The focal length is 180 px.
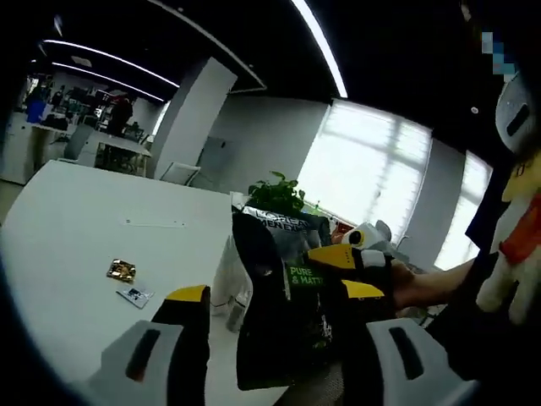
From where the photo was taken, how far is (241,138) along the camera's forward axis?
323.4 cm

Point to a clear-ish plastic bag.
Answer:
[228,280]

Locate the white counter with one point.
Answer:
(93, 228)

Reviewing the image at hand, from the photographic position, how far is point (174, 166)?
1095 mm

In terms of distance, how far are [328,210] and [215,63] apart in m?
3.093

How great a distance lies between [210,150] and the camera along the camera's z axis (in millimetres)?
3538

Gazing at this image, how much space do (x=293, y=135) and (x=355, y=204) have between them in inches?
58.03

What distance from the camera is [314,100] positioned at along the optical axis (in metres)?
2.726

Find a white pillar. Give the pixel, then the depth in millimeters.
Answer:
(190,113), 2410 millimeters

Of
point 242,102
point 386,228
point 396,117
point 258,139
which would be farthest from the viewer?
point 242,102

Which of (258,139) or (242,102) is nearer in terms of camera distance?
(258,139)

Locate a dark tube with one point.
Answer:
(283,325)

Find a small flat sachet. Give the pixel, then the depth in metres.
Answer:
[135, 296], 0.224 metres

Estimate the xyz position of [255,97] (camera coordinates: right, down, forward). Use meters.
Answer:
(-0.402, -2.186, 3.260)

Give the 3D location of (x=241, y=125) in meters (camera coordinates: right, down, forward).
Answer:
(-0.668, -1.529, 3.282)

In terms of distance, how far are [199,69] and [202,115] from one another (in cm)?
87.5

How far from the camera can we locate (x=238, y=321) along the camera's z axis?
0.878ft

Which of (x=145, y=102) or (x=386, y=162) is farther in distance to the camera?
(x=145, y=102)

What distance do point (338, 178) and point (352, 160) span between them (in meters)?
0.342

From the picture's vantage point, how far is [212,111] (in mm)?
2727

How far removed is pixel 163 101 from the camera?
423.6 centimetres

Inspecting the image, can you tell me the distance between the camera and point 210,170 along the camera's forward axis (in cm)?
346.7

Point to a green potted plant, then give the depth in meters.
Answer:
[276,194], 1.065 meters
